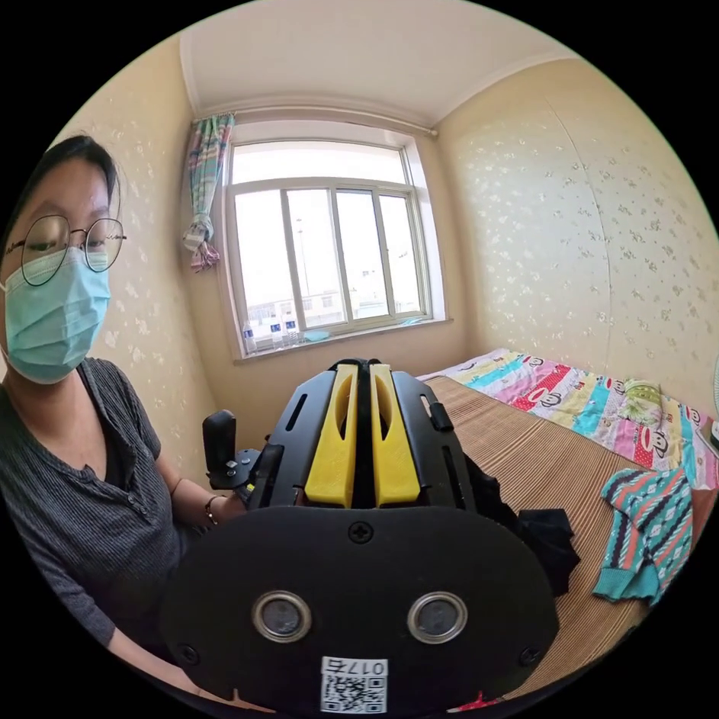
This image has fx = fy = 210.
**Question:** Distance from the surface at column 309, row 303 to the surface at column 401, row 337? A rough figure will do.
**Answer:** About 3 feet, straight-line.

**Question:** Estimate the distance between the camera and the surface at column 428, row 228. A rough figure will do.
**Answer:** The camera is 6 feet from the surface at column 428, row 228.

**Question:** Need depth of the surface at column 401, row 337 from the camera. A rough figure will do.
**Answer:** It's 6 feet away.

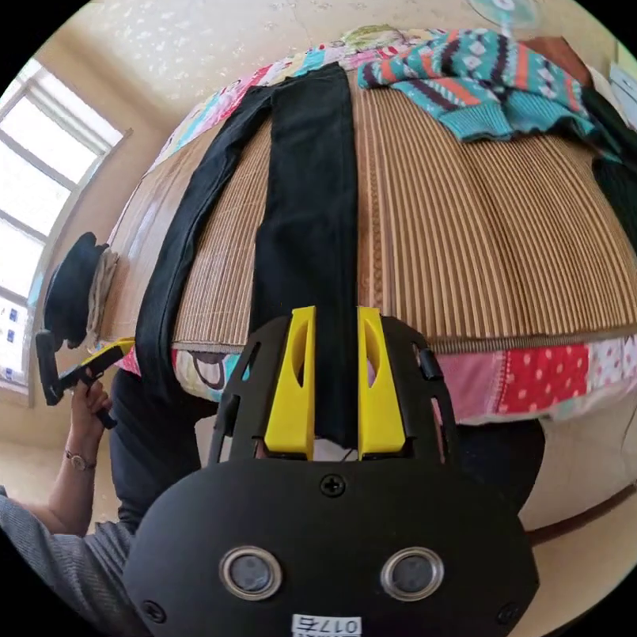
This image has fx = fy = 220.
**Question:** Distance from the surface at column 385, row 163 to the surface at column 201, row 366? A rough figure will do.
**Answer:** About 1 foot, straight-line.

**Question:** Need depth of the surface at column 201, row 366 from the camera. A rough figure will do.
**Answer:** It's 1 foot away.

